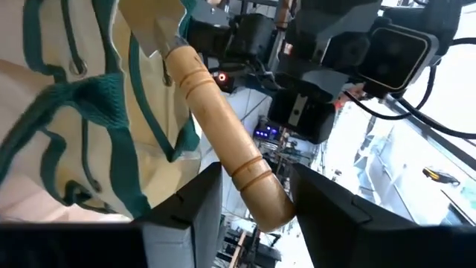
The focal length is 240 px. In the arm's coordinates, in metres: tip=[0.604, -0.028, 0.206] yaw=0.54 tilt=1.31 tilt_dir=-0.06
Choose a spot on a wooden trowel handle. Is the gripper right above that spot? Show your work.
Wooden trowel handle: at (222, 149)
Where the gripper would land: (22, 103)
Gap right in the picture ≈ 0.000 m
Gap up in the picture ≈ 0.013 m, after correcting for the viewing angle (in raw pixels, the point is below the landing spot)
Picture right, in the arm's axes = (cos(yaw), sin(yaw)) = (cos(0.54), sin(0.54)) = (0.858, 0.514)
Picture up, in the arm's axes = (-sin(yaw), cos(yaw)) = (-0.514, 0.858)
Move = gap right × picture right + gap up × picture up = 0.000 × (0.858, 0.514) + 0.013 × (-0.514, 0.858) = (-0.007, 0.011) m
Goal = tip + move = (0.604, -0.028) + (-0.007, 0.011) = (0.597, -0.017) m
Distance to move = √((-0.007)² + 0.011²) = 0.013 m
Lined up (within 0.02 m)? 0.013 < 0.02, so yes
